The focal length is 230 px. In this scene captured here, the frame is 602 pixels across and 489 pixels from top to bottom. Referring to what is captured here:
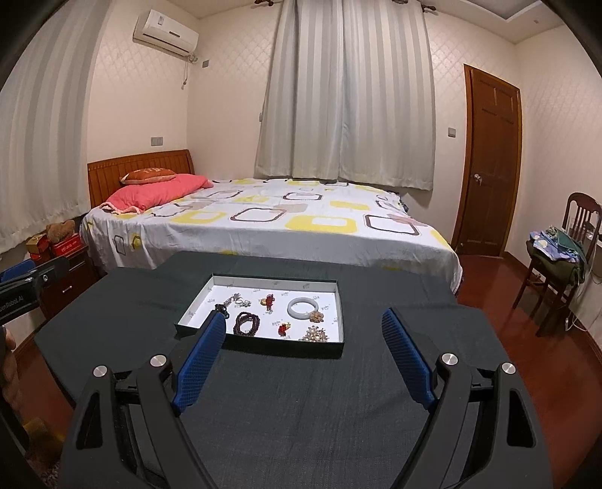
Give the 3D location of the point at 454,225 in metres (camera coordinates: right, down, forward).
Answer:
(1.547, -0.272, 2.005)

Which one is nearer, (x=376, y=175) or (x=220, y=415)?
(x=220, y=415)

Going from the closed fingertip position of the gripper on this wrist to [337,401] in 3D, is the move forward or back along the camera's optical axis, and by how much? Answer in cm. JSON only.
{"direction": "forward", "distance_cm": 16.6}

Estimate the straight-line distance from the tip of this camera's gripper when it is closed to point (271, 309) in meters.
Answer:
0.388

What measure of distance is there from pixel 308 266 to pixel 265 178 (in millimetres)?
1638

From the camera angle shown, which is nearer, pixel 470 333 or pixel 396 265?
pixel 470 333

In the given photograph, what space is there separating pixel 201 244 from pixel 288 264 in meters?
0.374

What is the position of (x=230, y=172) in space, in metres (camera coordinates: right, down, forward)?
(-0.765, -0.821, 2.191)

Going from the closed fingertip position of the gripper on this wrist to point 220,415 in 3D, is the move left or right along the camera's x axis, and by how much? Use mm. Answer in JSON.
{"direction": "left", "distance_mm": 125}

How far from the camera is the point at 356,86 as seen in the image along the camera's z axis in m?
1.593

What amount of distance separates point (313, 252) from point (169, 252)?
0.617 meters

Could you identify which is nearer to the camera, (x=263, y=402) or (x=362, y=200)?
(x=263, y=402)

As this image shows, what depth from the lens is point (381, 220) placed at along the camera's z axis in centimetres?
93.6

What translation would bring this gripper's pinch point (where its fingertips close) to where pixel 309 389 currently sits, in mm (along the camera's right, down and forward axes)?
(6, 179, 187)

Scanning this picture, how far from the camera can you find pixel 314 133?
1846 mm

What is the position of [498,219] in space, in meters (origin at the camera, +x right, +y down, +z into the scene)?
(2.121, -0.359, 1.842)

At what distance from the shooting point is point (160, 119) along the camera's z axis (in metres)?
1.633

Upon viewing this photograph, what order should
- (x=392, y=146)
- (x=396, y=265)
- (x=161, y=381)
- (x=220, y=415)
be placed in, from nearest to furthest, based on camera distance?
(x=161, y=381)
(x=220, y=415)
(x=396, y=265)
(x=392, y=146)

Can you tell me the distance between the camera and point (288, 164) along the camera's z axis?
2031mm

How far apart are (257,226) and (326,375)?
1.983ft

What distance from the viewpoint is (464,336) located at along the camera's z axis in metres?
0.394

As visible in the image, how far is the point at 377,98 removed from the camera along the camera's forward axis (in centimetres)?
160.9

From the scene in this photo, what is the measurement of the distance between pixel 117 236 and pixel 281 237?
932mm

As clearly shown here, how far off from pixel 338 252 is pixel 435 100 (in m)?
1.938

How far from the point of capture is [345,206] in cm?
115.4

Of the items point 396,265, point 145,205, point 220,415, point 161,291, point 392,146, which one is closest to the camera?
point 220,415

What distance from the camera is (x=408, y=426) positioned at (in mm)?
237
